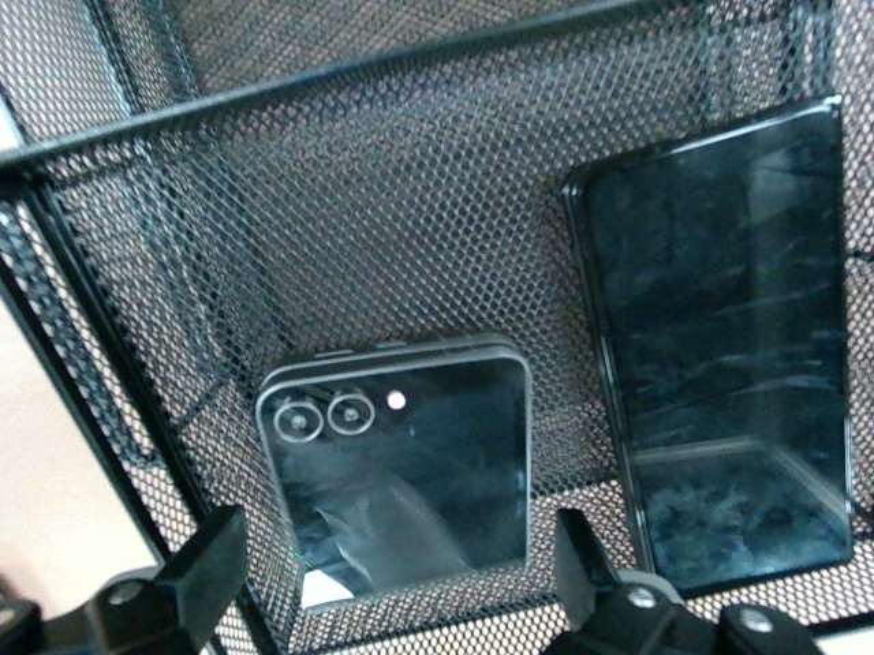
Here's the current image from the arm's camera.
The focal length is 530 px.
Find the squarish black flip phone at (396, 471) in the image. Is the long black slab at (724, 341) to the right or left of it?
right
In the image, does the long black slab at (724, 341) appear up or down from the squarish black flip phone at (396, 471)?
up
